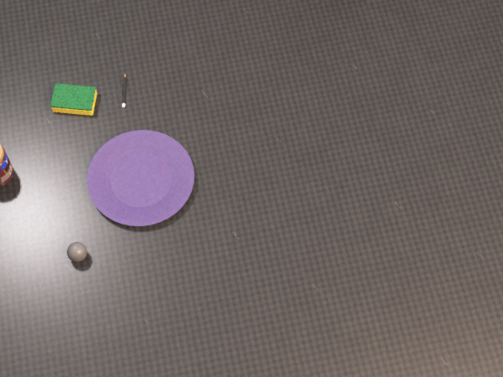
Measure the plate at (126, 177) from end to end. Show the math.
True span ≈ 23.6 cm
Edge pixels: (87, 177), (193, 177)
Span in pixels = 193 − 87 = 106 px
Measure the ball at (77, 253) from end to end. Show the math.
True span ≈ 4.2 cm
Edge pixels: (77, 242), (77, 261)
Span in pixels = 261 − 242 = 19 px
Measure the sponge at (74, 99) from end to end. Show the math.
True span ≈ 10.0 cm
Edge pixels: (52, 97), (95, 101)
Span in pixels = √((95 − 52)² + (101 − 97)²) = 43 px
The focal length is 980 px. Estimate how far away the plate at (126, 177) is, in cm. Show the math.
Depth = focal length × true span ÷ span in pixels = 980 × 23.6 ÷ 106 = 218.2 cm
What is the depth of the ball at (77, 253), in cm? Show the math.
Depth = focal length × true span ÷ span in pixels = 980 × 4.2 ÷ 19 = 216.6 cm
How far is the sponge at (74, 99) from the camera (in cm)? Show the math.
Depth = focal length × true span ÷ span in pixels = 980 × 10.0 ÷ 43 = 227.9 cm
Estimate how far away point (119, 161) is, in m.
2.197
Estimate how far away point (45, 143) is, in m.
2.221
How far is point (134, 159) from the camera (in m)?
2.199
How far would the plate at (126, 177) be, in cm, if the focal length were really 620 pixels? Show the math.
Depth = focal length × true span ÷ span in pixels = 620 × 23.6 ÷ 106 = 138.0 cm
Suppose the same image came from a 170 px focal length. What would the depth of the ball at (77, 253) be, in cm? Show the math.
Depth = focal length × true span ÷ span in pixels = 170 × 4.2 ÷ 19 = 37.6 cm
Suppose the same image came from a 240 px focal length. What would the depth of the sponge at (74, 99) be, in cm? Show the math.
Depth = focal length × true span ÷ span in pixels = 240 × 10.0 ÷ 43 = 55.8 cm
